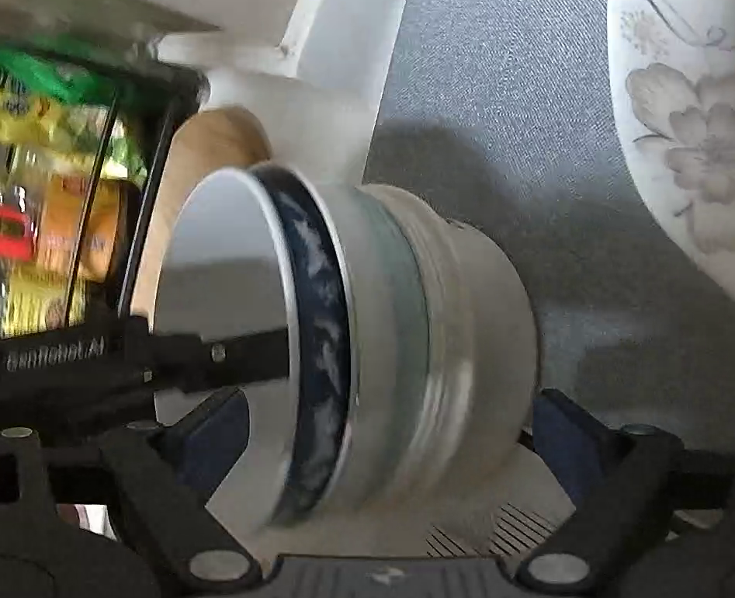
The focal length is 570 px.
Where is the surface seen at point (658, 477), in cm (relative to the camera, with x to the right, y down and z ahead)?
(4.2, 2.7, 7.3)

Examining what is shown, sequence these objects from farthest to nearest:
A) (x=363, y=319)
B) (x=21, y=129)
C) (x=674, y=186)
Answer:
(x=21, y=129)
(x=363, y=319)
(x=674, y=186)

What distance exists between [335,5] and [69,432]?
0.700ft

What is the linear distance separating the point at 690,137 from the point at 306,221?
10.6cm

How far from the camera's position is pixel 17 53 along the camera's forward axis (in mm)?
437

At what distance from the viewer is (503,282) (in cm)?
19.3

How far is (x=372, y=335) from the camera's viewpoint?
153mm

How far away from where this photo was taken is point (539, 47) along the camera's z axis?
0.197 meters

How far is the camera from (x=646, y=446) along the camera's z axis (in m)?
0.083

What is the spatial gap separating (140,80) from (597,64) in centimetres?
45.0

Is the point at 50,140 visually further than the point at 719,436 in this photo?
Yes

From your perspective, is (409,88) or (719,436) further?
(409,88)

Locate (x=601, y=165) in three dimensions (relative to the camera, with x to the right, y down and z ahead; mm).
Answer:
(80, -45, 180)

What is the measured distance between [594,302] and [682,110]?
74mm

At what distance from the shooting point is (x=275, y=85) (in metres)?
0.374

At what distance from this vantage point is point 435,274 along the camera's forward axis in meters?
0.172

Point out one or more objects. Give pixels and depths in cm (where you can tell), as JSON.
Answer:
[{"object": "black wire rack", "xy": [21, 173]}, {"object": "white floral plate", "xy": [703, 143], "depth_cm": 12.3}]

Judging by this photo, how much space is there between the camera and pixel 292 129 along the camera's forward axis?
346mm
